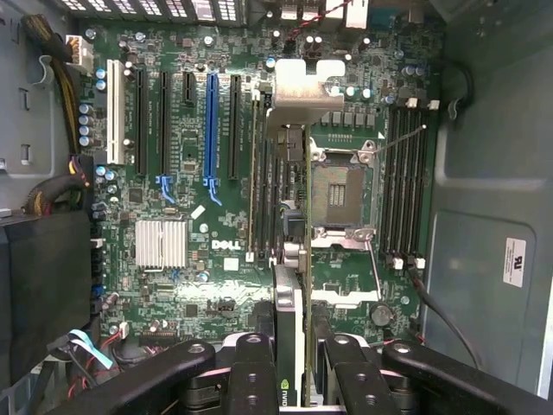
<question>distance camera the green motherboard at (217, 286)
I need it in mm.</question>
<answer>318 mm</answer>
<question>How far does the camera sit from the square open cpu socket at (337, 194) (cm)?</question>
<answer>31.5 cm</answer>
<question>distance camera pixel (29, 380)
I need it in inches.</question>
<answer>9.8 in</answer>
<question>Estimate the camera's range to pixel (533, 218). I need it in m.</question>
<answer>0.206 m</answer>
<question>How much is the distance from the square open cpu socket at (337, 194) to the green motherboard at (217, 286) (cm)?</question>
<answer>14.1 cm</answer>
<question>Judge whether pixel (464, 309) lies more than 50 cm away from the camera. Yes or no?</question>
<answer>no</answer>
